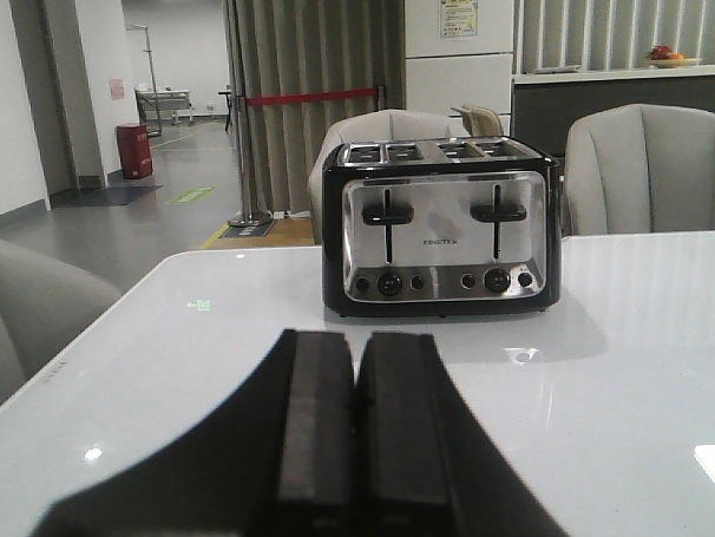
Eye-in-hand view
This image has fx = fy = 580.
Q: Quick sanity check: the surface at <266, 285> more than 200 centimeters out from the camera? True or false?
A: false
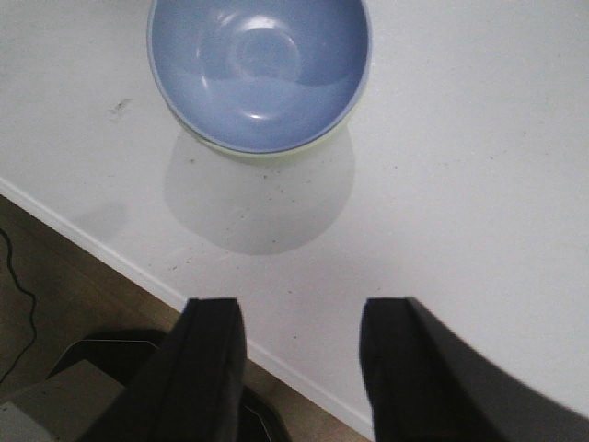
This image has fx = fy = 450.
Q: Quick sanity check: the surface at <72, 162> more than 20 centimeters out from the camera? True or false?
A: true
